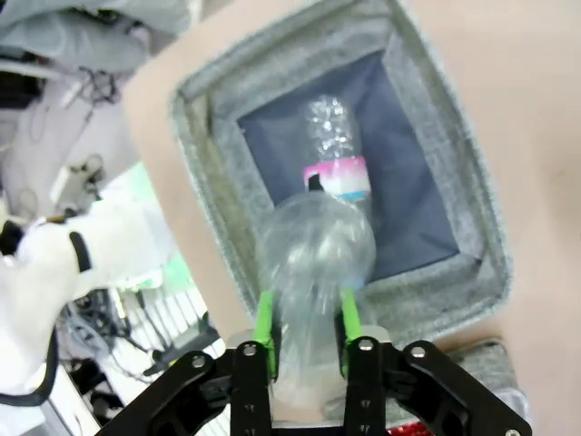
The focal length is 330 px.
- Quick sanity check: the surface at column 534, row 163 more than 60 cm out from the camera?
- No.
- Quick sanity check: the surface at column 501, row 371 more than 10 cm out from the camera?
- Yes.
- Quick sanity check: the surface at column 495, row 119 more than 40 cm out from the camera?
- No.
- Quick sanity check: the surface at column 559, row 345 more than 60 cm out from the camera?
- No.
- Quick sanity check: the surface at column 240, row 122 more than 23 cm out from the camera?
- Yes.
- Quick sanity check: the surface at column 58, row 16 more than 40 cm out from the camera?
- Yes.
